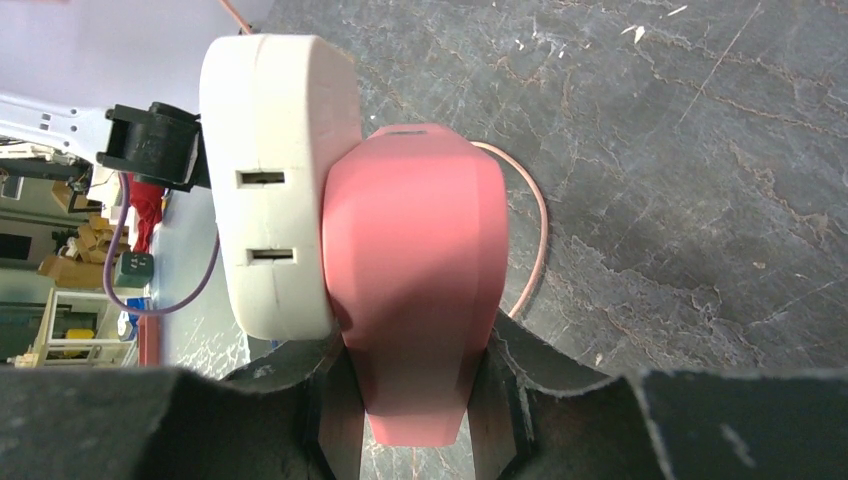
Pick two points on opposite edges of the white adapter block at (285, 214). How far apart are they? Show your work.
Real size ~ 5.1 cm
Edge pixels: (275, 35), (293, 339)
Size in the image = sqrt((293 - 275)**2 + (339 - 35)**2) = 305 px
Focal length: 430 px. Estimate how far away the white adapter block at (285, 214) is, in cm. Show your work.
Depth = focal length * real size / size in the image = 430 * 5.1 / 305 = 7.2 cm
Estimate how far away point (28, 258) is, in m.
4.368
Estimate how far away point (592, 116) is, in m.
0.222
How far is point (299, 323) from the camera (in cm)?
7.6
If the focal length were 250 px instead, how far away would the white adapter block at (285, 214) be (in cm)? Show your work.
Depth = focal length * real size / size in the image = 250 * 5.1 / 305 = 4.2 cm
